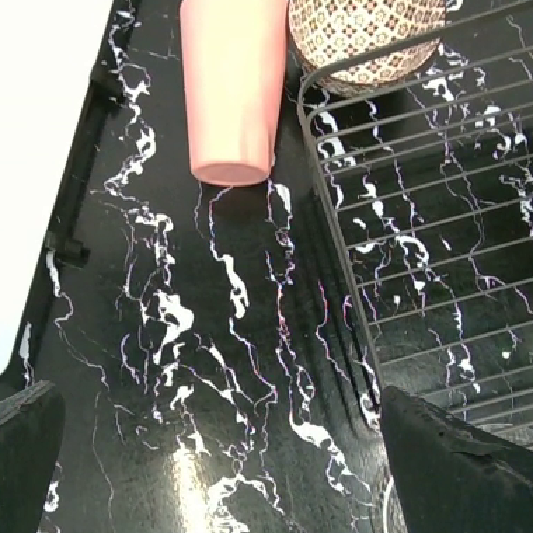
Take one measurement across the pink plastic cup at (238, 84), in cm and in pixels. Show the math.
Physical span ≈ 7.3 cm
Edges: (184, 84), (282, 84)
Span in the image = 282 - 184 = 98 px
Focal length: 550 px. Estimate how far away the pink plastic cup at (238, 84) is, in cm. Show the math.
Depth = focal length * physical span / span in the image = 550 * 7.3 / 98 = 41.0 cm
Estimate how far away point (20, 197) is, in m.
0.412
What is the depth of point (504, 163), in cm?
43.5
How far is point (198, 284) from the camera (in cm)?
44.0
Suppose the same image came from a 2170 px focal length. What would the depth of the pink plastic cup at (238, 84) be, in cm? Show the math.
Depth = focal length * physical span / span in the image = 2170 * 7.3 / 98 = 161.6 cm
